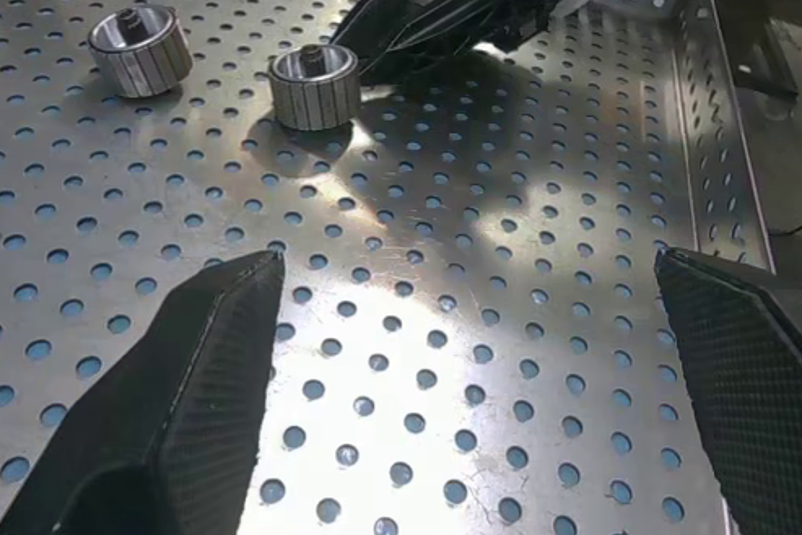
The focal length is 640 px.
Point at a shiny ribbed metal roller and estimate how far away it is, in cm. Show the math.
Position in the image: (316, 93)
Edge pixels: (272, 92), (357, 82)
Apparent size = √((357 − 272)² + (92 − 82)²) = 86 px
Actual size ≈ 3.3 cm
Distance = focal length × actual size / apparent size = 640 × 3.3 / 86 = 24.6 cm
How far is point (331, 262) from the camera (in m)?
0.210
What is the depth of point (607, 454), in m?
0.176
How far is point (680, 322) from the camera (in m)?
0.095
